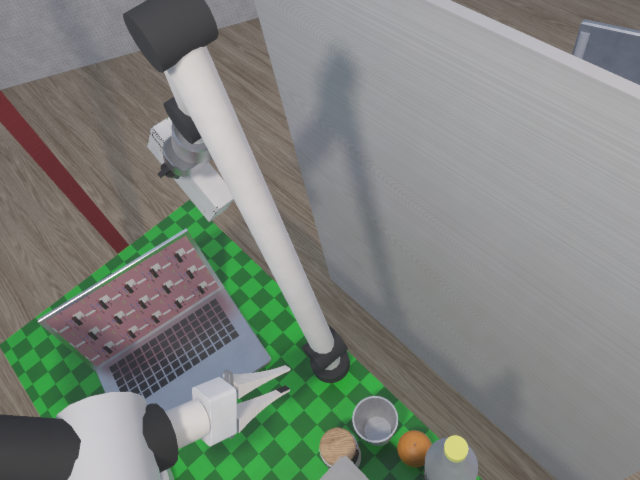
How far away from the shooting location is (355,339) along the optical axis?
6.858ft

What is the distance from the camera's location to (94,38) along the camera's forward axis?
10.379 feet

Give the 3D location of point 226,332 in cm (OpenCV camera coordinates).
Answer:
(-19.9, 19.7, 115.5)

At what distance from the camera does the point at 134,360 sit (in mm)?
1151

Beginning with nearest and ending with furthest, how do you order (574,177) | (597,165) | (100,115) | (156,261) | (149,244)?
(597,165)
(574,177)
(156,261)
(149,244)
(100,115)

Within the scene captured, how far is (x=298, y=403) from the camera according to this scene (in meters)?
1.063

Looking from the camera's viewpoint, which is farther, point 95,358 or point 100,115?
point 100,115

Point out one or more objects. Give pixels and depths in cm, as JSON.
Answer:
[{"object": "cup", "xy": [375, 420], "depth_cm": 102.0}, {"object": "laptop", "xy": [159, 326], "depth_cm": 117.9}]

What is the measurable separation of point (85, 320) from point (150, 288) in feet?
0.445

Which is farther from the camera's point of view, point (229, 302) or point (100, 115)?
point (100, 115)

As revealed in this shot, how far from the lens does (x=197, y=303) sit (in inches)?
47.26

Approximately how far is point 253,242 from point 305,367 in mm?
1356

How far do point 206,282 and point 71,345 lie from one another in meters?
0.292

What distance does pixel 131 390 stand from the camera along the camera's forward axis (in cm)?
111.5

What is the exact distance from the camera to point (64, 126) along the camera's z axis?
3.019 m

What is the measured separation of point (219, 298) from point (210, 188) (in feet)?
1.132

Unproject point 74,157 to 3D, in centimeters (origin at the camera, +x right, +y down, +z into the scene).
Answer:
(-130.1, -43.7, 287.2)

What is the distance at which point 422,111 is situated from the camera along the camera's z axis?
977 mm
